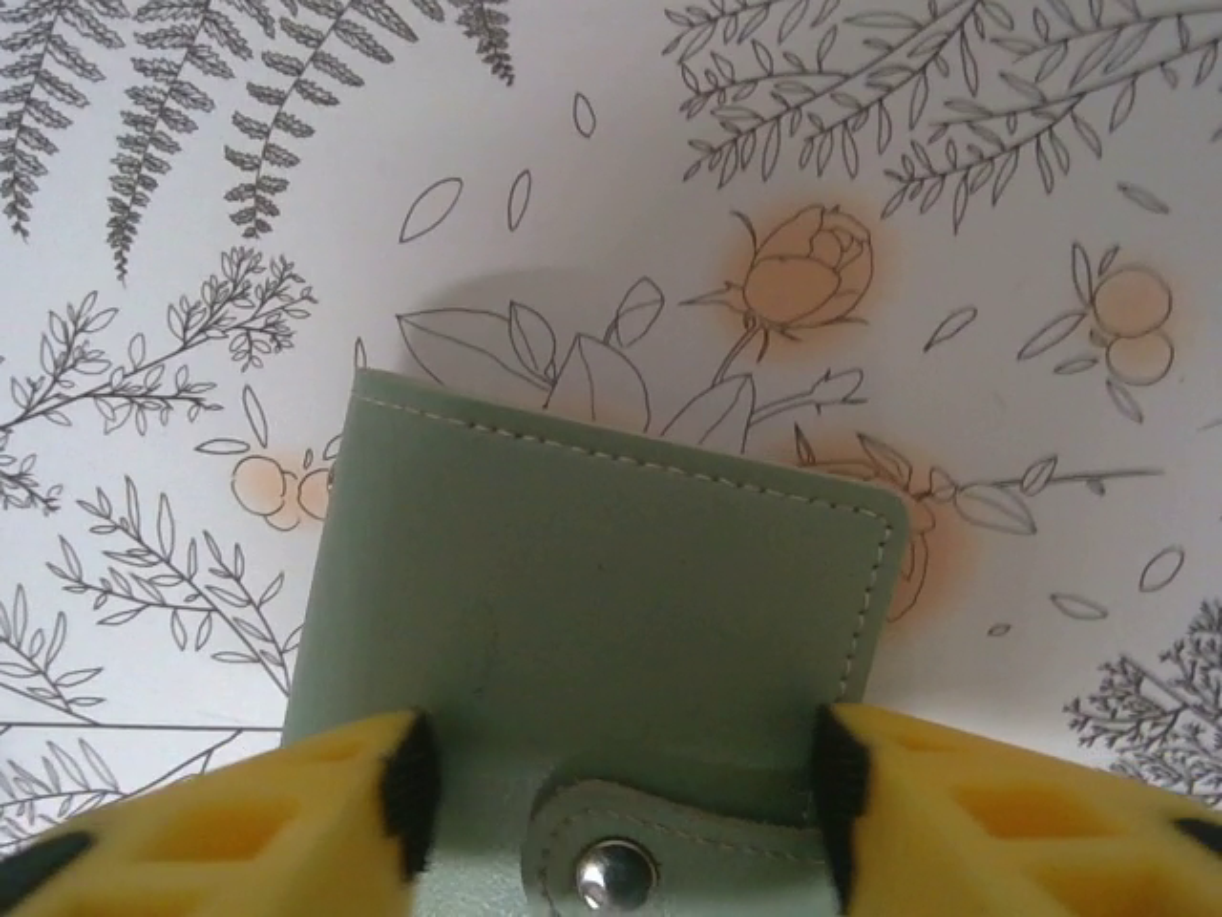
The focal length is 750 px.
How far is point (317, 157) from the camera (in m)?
0.11
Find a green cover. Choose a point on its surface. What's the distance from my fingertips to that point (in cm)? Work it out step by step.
Where the fingertips would meet: at (626, 742), depth ≈ 9.3 cm
Green cover: at (621, 616), depth ≈ 9.1 cm
Ahead = object depth − fingertip depth = 9.1 − 9.3 = -0.2 cm
Right of the fingertips ≈ -0.1 cm
Down from the fingertips ≈ -1.6 cm
Distance = √(ahead² + right² + down²) = √((-0.2)² + (-0.1)² + (-1.6)²) = 1.6 cm
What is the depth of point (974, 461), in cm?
10.5
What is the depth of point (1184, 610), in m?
0.10
